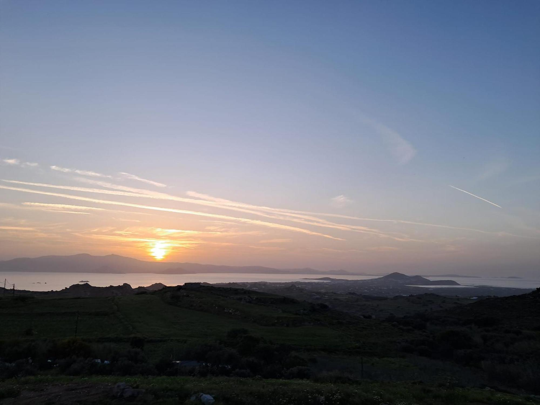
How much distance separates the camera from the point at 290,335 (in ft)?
97.2

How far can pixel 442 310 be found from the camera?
193 feet

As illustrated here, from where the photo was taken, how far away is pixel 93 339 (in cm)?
2403

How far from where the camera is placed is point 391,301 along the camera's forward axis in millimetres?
77500

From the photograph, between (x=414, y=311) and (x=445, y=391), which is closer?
(x=445, y=391)

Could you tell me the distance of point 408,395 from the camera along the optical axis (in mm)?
13891

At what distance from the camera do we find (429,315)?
5159 cm

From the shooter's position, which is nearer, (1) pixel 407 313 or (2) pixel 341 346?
(2) pixel 341 346

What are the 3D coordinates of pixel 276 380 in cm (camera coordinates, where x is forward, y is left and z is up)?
(1569, -28, -815)

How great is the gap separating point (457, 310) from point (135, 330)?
158 feet

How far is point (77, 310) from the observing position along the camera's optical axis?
1352 inches

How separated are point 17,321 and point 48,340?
38.2 ft

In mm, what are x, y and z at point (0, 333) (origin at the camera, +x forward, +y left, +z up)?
(24188, 19074, -9284)

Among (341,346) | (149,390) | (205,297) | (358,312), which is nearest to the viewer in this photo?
(149,390)

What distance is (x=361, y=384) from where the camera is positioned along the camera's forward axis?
15977 millimetres

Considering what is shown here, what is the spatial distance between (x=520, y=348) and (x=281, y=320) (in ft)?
67.4

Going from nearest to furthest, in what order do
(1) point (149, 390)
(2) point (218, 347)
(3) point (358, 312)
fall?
(1) point (149, 390)
(2) point (218, 347)
(3) point (358, 312)

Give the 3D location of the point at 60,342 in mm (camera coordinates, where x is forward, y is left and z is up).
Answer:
(19516, 11972, -7999)

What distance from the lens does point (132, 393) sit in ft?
40.1

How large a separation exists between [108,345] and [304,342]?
46.6 ft

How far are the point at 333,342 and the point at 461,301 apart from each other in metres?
64.5

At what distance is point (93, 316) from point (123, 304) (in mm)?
7261

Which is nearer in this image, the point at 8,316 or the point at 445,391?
the point at 445,391
